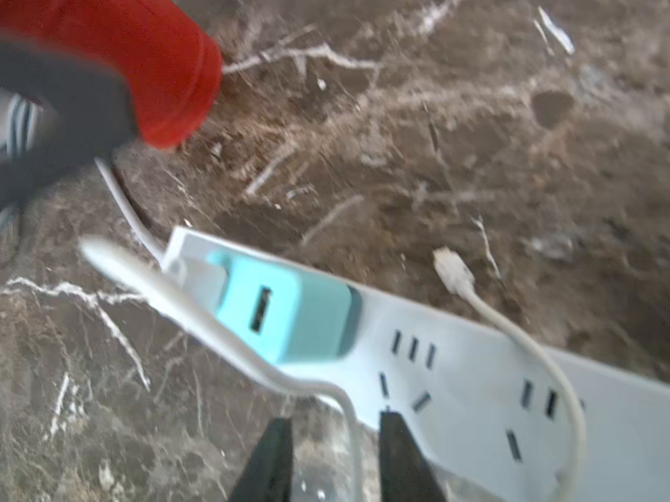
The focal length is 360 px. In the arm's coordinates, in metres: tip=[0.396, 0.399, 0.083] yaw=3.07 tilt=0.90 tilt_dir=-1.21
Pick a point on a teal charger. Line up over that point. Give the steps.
Teal charger: at (290, 321)
Going straight down, the gripper lands at: (412, 407)
Offset right in the image ≈ -0.010 m
Offset up in the image ≈ 0.027 m
Image right, in the arm's axes = (cos(yaw), sin(yaw)) = (cos(3.07), sin(3.07)) = (-0.997, 0.072)
Image up, in the arm's axes = (-sin(yaw), cos(yaw)) = (-0.072, -0.997)
Move = offset right × image right + offset up × image up = -0.010 × (-0.997, 0.072) + 0.027 × (-0.072, -0.997) = (0.008, -0.028) m
Target = tip + move = (0.396, 0.399) + (0.008, -0.028) = (0.404, 0.371) m
Distance to move = √(0.008² + (-0.028)²) = 0.029 m
Lined up before moving (within 0.02 m)? 0.029 ≥ 0.02, so no
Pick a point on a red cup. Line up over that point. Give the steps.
Red cup: at (87, 17)
Going straight down, the gripper lands at: (412, 407)
Offset right in the image ≈ -0.133 m
Offset up in the image ≈ 0.174 m
Image right, in the arm's axes = (cos(yaw), sin(yaw)) = (cos(3.07), sin(3.07)) = (-0.997, 0.072)
Image up, in the arm's axes = (-sin(yaw), cos(yaw)) = (-0.072, -0.997)
Move = offset right × image right + offset up × image up = -0.133 × (-0.997, 0.072) + 0.174 × (-0.072, -0.997) = (0.120, -0.183) m
Target = tip + move = (0.396, 0.399) + (0.120, -0.183) = (0.516, 0.216) m
Distance to move = √(0.120² + (-0.183)²) = 0.219 m
Lined up before moving (within 0.02 m)? 0.219 ≥ 0.02, so no
